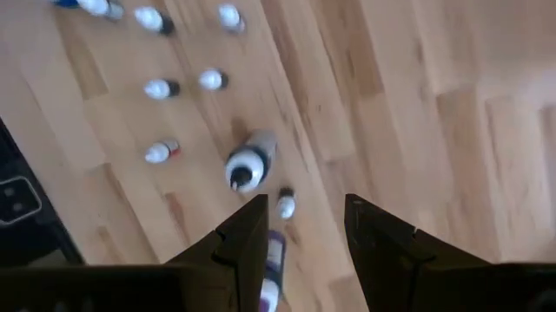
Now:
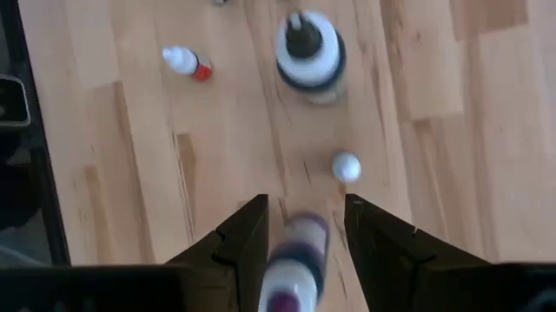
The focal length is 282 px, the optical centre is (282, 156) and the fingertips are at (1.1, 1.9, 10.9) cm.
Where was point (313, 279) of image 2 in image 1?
[275, 284]
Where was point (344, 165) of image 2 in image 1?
[283, 210]
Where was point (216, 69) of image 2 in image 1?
[182, 145]
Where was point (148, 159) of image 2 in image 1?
[146, 214]
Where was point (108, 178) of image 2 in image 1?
[117, 232]
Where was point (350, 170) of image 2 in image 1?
[286, 211]
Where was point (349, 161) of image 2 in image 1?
[286, 204]
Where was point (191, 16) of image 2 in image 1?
[151, 110]
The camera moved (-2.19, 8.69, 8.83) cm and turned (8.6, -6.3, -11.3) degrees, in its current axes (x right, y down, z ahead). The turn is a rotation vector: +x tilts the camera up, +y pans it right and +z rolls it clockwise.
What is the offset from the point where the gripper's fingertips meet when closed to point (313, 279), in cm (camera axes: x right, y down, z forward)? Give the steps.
Match in image 1: (275, 284)
Lens distortion: small
With the camera's turn undone = (275, 284) rotated by (-8.6, 6.3, 11.3) degrees = (275, 338)
Disparity in y = 338 - 279 = 59 px
Pixels from centre = 338 - 156 = 182 px
Depth = (focal length * move down - pixels from centre * move ahead) / disparity = (282 * 8.69 - 182 * 8.83) / 59 = (2450.58 - 1607.06) / 59 = 843.52 / 59 = 14.3 cm
Right of the camera = (x - centre x) * depth / focal length = (313 - 282) * 14.3 / 282 = 1.6 cm
Down from the camera = (y - centre y) * depth / focal length = (279 - 156) * 14.3 / 282 = 6.2 cm
From the fingertips = (right, down, depth) - fingertips = (1.6, 6.2, 14.3) - (1.1, 1.9, 10.9) = (0.5, 4.3, 3.4) cm
Would the fingertips close on that exact spot? no
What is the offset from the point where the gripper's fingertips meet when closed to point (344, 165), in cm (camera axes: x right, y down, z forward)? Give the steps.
Match in image 1: (283, 210)
Lens distortion: small
With the camera's turn undone = (283, 210) rotated by (-8.6, 6.3, 11.3) degrees = (299, 258)
Disparity in y = 258 - 165 = 93 px
Pixels from centre = 258 - 156 = 102 px
Depth = (focal length * move down - pixels from centre * move ahead) / disparity = (282 * 8.69 - 102 * 8.83) / 93 = (2450.58 - 900.66) / 93 = 1549.92 / 93 = 16.7 cm
Right of the camera = (x - centre x) * depth / focal length = (344 - 282) * 16.7 / 282 = 3.7 cm
Down from the camera = (y - centre y) * depth / focal length = (165 - 156) * 16.7 / 282 = 0.5 cm
From the fingertips = (right, down, depth) - fingertips = (3.7, 0.5, 16.7) - (1.1, 1.9, 10.9) = (2.6, -1.4, 5.8) cm
Would the fingertips close on that exact spot? no
